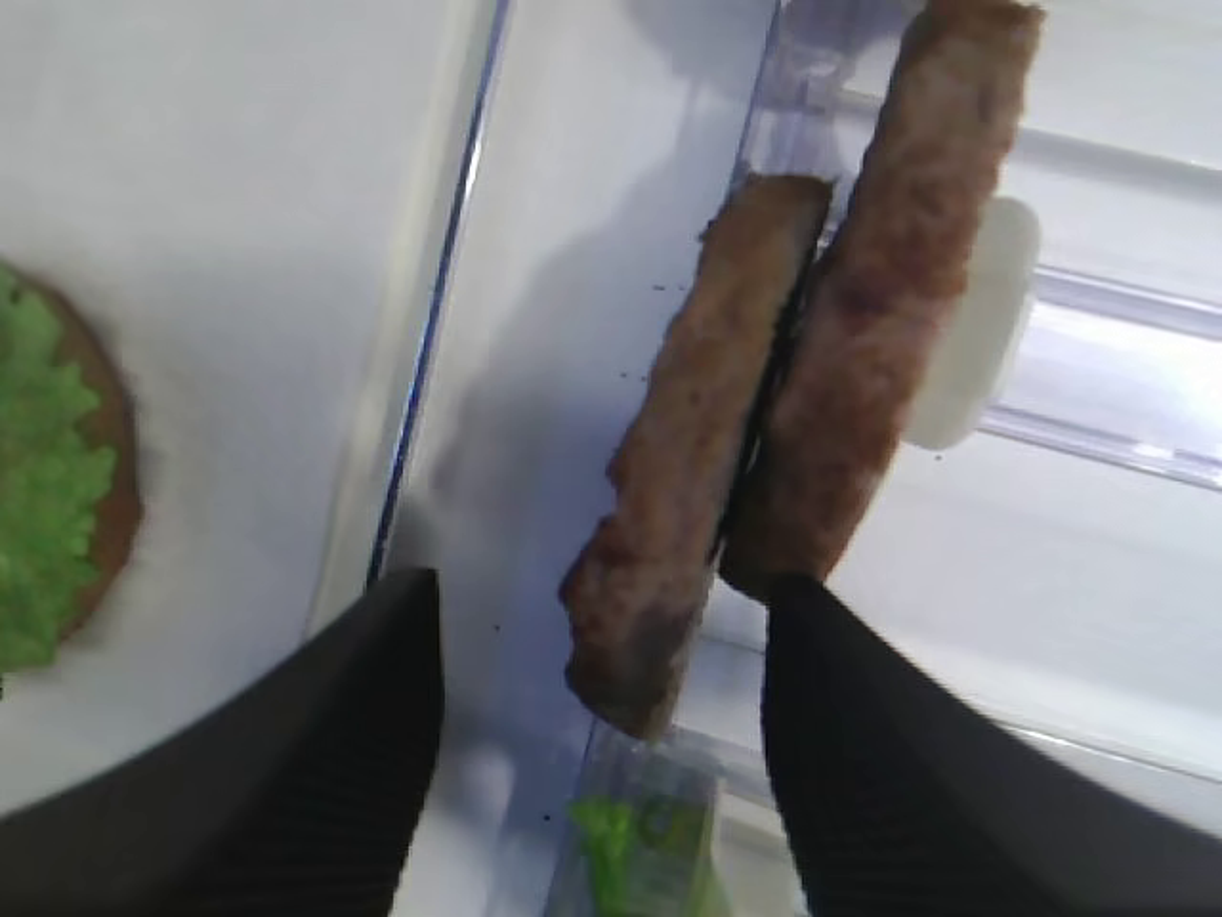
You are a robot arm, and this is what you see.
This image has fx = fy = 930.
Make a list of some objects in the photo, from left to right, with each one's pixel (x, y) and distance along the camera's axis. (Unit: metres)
1. green lettuce: [52, 482], 0.201 m
2. brown burger patty: [119, 518], 0.210 m
3. white plastic tray: [251, 199], 0.210 m
4. brown burger patty: [634, 598], 0.108 m
5. brown burger patty: [879, 300], 0.102 m
6. white oval object: [972, 360], 0.134 m
7. clear plastic container: [1119, 360], 0.186 m

